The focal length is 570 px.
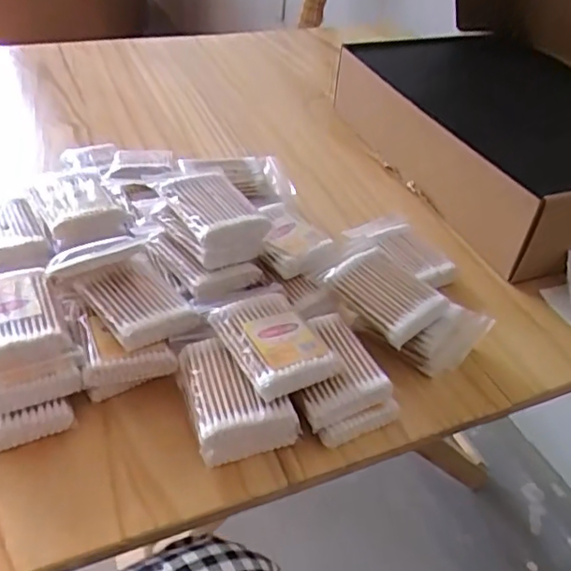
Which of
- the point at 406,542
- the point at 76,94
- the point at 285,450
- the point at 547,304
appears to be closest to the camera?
the point at 285,450

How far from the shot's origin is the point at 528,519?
887 millimetres

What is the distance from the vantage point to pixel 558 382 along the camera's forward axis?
408 mm

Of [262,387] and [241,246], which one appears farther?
[241,246]

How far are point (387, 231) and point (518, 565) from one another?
640mm

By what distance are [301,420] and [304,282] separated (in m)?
0.113

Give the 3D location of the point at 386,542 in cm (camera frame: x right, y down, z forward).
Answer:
(14.8, 37.9, 84.4)

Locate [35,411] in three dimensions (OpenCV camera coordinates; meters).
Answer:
(-0.147, 0.074, 0.335)

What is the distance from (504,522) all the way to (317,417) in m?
0.699

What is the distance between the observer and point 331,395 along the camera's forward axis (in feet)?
1.117

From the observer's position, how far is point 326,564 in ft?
2.660

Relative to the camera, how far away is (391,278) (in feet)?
1.349

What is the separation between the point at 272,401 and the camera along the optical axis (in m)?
0.326

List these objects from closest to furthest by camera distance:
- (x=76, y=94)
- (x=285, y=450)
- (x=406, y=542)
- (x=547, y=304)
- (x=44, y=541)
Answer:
1. (x=44, y=541)
2. (x=285, y=450)
3. (x=547, y=304)
4. (x=76, y=94)
5. (x=406, y=542)

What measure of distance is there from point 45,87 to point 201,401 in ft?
1.795

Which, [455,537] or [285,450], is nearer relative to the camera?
[285,450]

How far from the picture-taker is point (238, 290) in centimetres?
40.1

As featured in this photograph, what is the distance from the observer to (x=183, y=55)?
0.784 m

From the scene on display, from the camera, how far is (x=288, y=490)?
0.333m

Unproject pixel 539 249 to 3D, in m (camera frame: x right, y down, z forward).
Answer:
(0.204, -0.029, 0.459)

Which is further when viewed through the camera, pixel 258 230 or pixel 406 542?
pixel 406 542

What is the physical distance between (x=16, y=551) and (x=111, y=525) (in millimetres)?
47

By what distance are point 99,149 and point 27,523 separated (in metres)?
0.370
